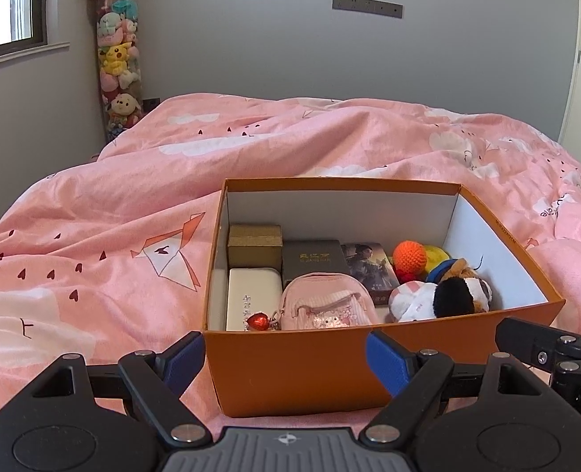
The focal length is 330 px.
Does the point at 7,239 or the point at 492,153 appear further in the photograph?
the point at 492,153

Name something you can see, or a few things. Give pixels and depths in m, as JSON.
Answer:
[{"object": "orange box", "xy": [294, 370], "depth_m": 0.205}, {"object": "pink duvet", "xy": [108, 210], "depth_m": 0.434}]

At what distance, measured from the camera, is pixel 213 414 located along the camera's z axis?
9.60 inches

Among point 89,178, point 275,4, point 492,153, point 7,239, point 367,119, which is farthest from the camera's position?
point 275,4

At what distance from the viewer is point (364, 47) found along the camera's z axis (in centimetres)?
174.9

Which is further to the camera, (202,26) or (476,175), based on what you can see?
(202,26)

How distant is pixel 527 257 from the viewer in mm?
261

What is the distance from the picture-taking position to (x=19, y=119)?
1048 millimetres

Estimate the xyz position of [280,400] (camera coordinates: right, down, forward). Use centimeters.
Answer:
(-0.7, 12.4, 22.8)

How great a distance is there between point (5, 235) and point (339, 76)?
1.943 m

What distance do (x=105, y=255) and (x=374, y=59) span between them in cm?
194.7

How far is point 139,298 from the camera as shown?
1.049 ft

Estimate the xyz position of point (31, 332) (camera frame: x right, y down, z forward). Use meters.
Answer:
(-0.224, 0.079, 0.211)

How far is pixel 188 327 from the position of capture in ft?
0.989

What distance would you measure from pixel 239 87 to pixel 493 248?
75.87 inches

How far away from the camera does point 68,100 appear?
4.603 feet

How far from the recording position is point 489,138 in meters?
0.974
